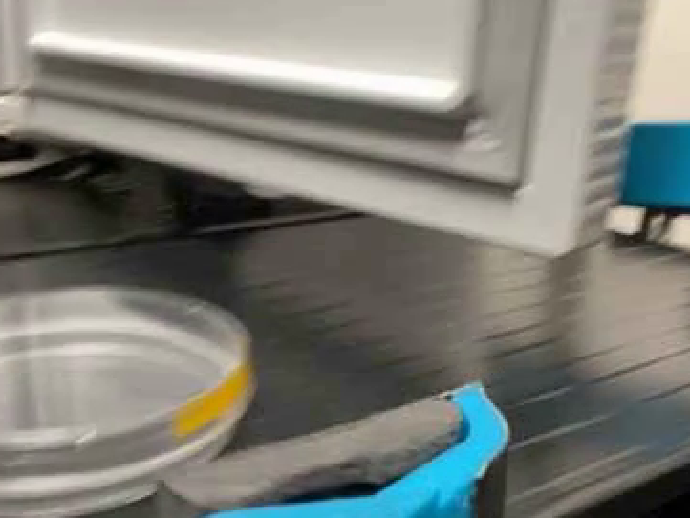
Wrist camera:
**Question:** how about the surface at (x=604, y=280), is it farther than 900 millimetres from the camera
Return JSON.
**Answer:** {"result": false}

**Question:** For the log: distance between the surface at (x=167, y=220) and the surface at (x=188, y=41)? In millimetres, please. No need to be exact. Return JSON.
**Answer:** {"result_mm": 105}

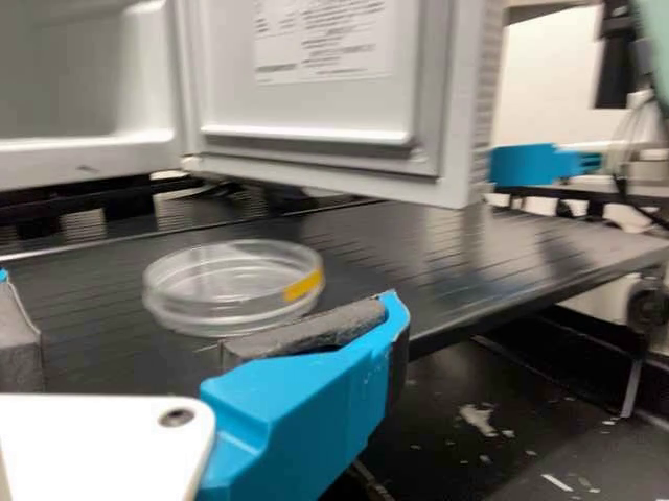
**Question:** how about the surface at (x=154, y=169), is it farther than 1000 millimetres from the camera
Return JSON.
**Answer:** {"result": false}

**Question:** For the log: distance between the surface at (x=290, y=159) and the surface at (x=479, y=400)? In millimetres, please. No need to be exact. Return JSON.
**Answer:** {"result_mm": 271}

